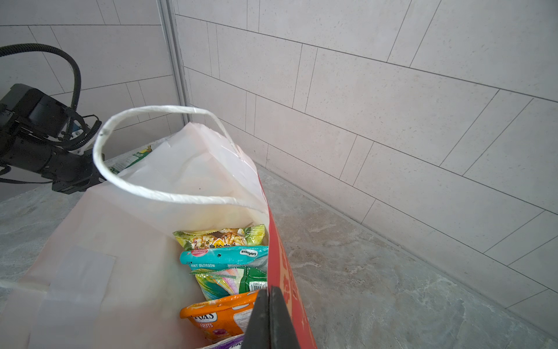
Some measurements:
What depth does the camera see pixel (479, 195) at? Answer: Roughly 35.2 centimeters.
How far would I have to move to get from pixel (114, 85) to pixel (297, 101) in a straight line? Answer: It comes to 55.3 centimeters.
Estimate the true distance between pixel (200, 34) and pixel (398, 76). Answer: My estimate is 54.4 centimeters.
